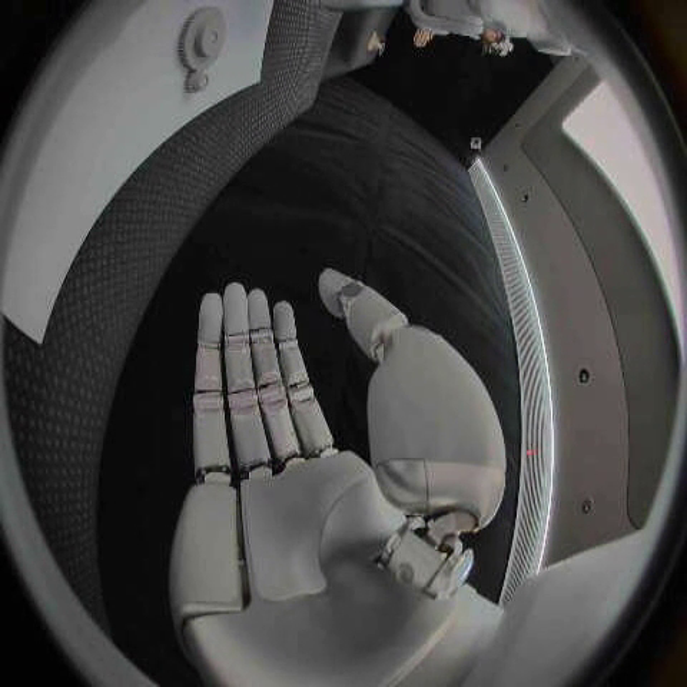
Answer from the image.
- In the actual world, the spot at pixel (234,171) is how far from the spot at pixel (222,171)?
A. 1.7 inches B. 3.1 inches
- A
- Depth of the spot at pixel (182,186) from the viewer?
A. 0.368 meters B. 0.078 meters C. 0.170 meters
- C
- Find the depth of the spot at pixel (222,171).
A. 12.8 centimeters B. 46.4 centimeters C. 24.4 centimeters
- C
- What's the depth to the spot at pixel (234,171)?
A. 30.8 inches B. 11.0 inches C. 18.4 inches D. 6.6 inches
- B
